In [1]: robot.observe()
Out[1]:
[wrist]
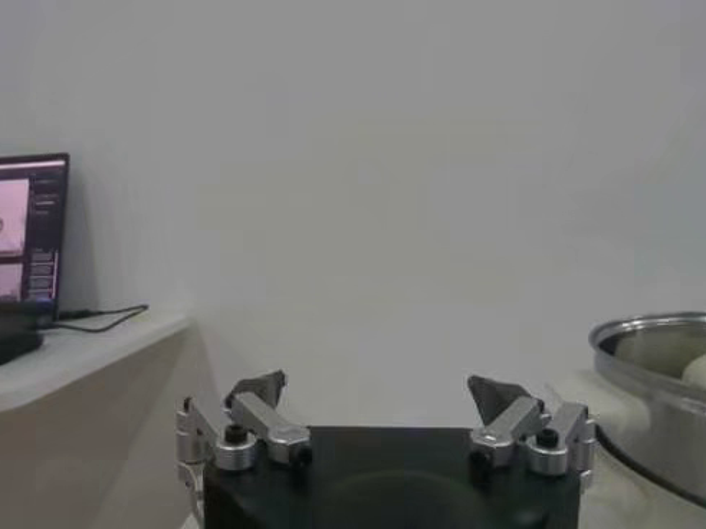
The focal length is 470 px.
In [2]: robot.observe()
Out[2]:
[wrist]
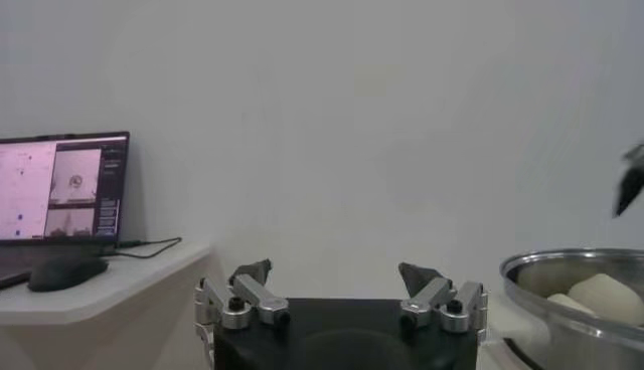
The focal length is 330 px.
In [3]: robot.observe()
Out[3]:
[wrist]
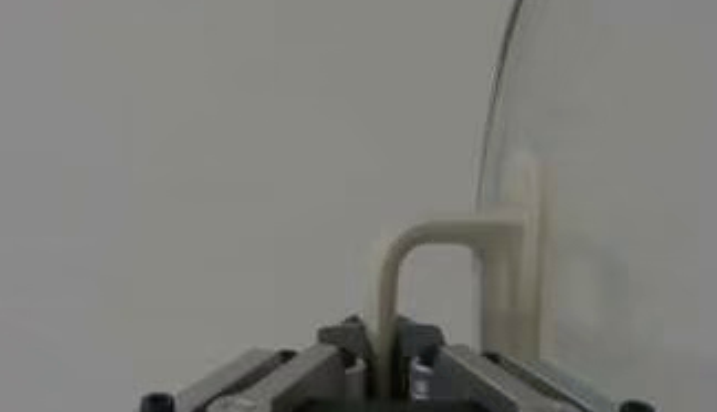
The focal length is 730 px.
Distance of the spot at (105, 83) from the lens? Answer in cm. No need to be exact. 52 centimetres
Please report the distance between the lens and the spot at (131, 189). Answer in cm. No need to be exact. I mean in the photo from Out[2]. 71 centimetres
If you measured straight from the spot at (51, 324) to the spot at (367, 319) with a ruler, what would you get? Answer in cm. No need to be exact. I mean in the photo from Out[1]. 43 centimetres
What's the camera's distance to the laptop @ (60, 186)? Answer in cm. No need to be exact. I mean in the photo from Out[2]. 68 centimetres
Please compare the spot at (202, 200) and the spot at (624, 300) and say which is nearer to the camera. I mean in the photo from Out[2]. The spot at (624, 300)
